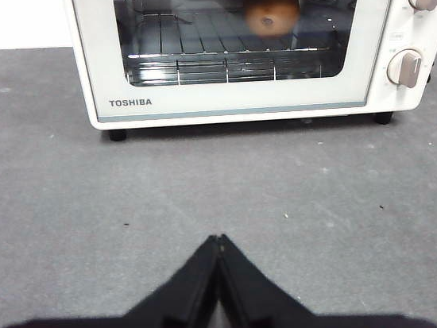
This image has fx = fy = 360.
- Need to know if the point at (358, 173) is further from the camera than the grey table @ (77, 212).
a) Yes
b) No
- a) Yes
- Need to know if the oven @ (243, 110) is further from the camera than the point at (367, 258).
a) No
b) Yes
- b) Yes
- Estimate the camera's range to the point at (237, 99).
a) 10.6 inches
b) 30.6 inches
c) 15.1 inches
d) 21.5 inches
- c) 15.1 inches
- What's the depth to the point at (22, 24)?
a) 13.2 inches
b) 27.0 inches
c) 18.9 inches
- b) 27.0 inches
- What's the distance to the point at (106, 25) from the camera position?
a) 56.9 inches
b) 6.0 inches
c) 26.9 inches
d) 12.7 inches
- d) 12.7 inches
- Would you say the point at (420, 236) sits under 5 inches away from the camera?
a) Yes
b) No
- b) No
